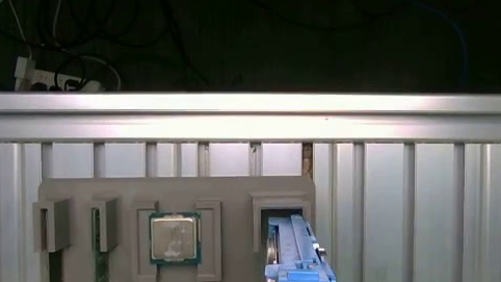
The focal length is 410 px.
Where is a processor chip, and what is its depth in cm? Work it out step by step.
Pixel: (173, 231)
Edges: (150, 238), (199, 238)
Span in the image = 199 − 150 = 49 px
Actual span ≈ 3.5 cm
Distance from the camera = focal length × actual span / span in the image = 410 × 3.5 / 49 = 29.3 cm
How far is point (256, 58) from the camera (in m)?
1.124
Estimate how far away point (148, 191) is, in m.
0.303
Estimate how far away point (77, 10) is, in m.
1.111
